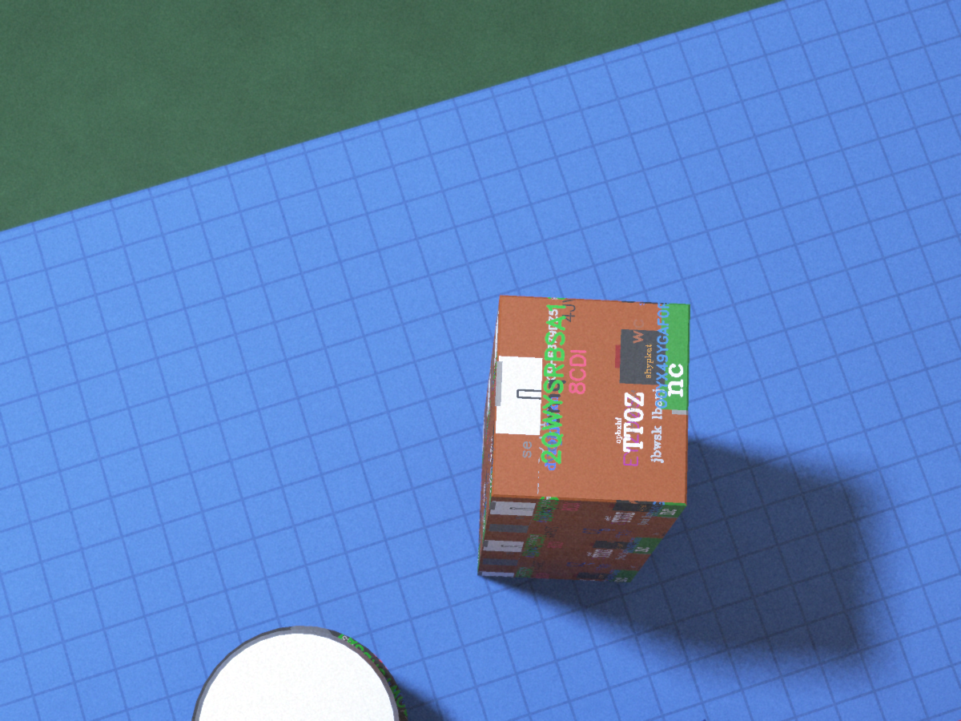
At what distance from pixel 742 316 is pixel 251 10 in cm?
102.8

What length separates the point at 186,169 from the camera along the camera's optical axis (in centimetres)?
184.5

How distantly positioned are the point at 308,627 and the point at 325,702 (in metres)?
0.038

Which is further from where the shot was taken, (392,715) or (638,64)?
(638,64)

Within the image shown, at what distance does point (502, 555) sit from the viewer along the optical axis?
2.826ft

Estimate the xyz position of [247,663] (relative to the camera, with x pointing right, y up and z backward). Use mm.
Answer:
(-92, -120, -817)

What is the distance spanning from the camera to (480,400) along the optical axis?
944 mm

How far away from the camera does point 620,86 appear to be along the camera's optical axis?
98.2 centimetres

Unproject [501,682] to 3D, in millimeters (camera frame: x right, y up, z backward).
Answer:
(9, -143, -914)

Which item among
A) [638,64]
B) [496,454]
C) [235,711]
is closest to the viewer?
[496,454]

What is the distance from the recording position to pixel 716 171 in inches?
38.29

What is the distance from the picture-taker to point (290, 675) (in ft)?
2.679

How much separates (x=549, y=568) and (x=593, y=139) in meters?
0.212

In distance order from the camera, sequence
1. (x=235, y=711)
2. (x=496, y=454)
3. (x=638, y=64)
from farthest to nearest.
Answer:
(x=638, y=64) > (x=235, y=711) > (x=496, y=454)

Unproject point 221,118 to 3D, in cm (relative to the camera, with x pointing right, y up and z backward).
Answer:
(-23.3, 21.8, -185.7)

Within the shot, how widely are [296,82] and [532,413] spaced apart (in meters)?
1.182

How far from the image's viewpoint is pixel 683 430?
73.2cm

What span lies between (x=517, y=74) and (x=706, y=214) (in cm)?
93.0

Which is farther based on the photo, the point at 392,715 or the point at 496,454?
the point at 392,715

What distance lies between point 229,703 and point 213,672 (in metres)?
0.025

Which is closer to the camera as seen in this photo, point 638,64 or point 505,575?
point 505,575

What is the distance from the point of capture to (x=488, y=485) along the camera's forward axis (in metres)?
0.786

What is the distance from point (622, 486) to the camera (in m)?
0.726
